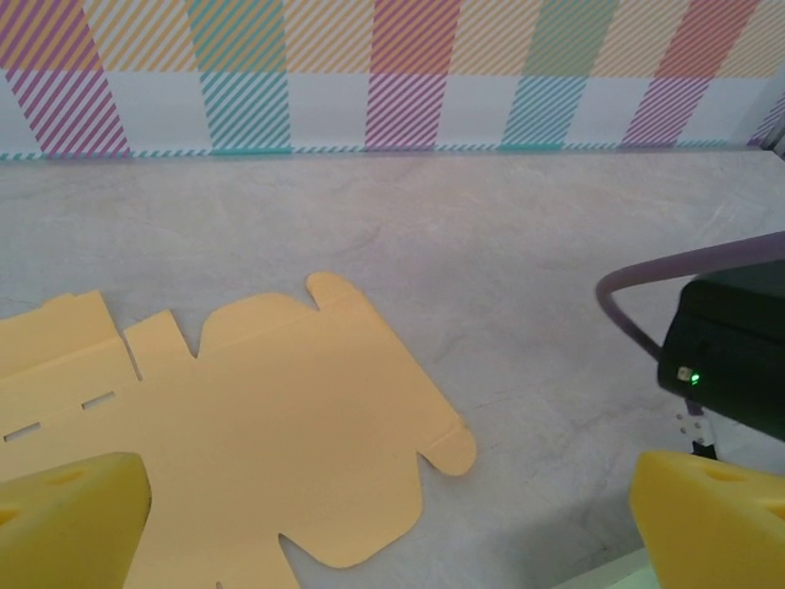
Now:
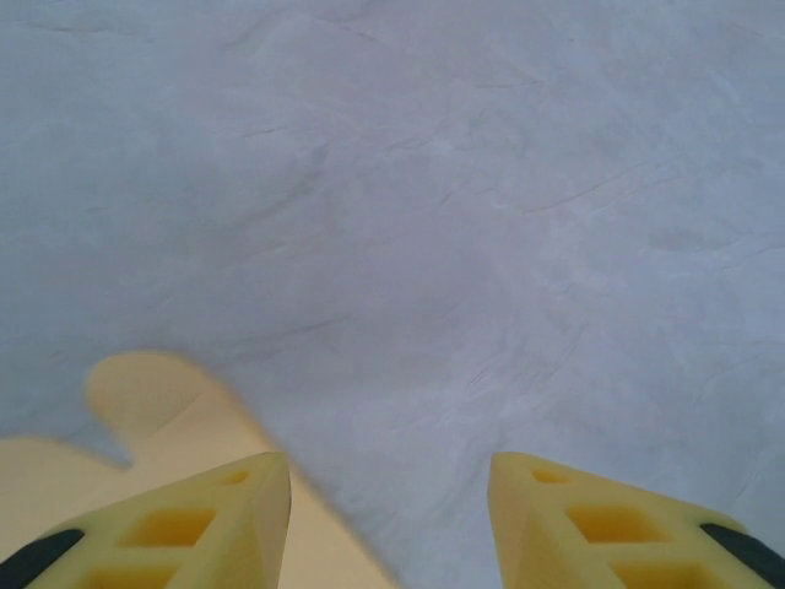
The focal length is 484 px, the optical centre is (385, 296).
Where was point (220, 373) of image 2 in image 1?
[335, 301]
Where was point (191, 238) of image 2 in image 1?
[323, 255]
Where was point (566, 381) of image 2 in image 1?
[493, 314]
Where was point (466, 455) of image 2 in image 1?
[446, 337]
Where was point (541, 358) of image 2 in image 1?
[481, 305]
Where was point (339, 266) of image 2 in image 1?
[386, 268]
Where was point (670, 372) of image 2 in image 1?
[546, 314]
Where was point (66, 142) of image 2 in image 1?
[270, 222]
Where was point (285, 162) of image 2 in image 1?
[362, 231]
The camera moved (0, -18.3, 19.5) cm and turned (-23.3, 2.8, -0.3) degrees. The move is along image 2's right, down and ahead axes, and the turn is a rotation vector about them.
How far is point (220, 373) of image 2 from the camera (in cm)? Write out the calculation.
In image 1: (335, 301)
Lens distortion: small
Without the rotation = (335, 301) rotated by (23.3, -2.8, 0.3) degrees = (306, 92)
Disparity in y = 92 - 373 = -281 px
Pixels from centre = 92 - 296 = -204 px
Depth = (focal length * move down - pixels from centre * move ahead) / disparity = (484 * (-18.3) - (-204) * 19.5) / (-281) = (-8857.2 - (-3978)) / (-281) = -4879.2 / (-281) = 17.4 cm
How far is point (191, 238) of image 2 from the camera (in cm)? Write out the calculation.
In image 1: (323, 255)
Lens distortion: small
Without the rotation = (323, 255) rotated by (23.3, -2.8, 0.3) degrees = (290, 35)
Disparity in y = 35 - 238 = -203 px
Pixels from centre = 35 - 296 = -261 px
Depth = (focal length * move down - pixels from centre * move ahead) / disparity = (484 * (-18.3) - (-261) * 19.5) / (-203) = (-8857.2 - (-5089.5)) / (-203) = -3767.7 / (-203) = 18.6 cm
